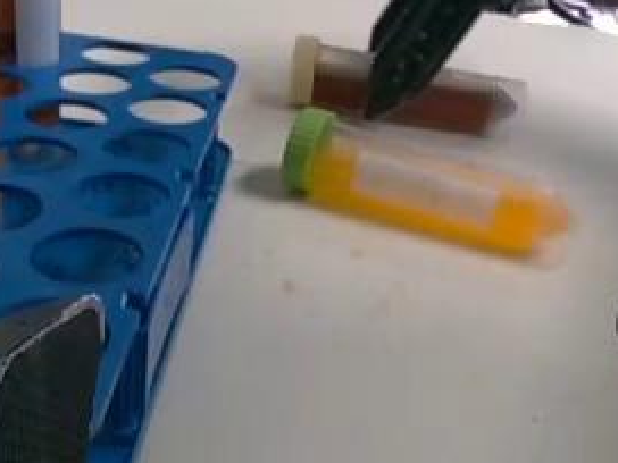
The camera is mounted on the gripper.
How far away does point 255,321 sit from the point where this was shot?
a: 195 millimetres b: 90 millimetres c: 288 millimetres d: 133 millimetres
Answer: c
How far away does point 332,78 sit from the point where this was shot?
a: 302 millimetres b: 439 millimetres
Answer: b
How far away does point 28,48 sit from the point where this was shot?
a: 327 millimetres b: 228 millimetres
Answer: a
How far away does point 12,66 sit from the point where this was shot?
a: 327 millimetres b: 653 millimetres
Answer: a
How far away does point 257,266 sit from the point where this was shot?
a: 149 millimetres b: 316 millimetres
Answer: b
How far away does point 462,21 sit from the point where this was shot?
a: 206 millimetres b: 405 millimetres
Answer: b
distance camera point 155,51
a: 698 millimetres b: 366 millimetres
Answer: b
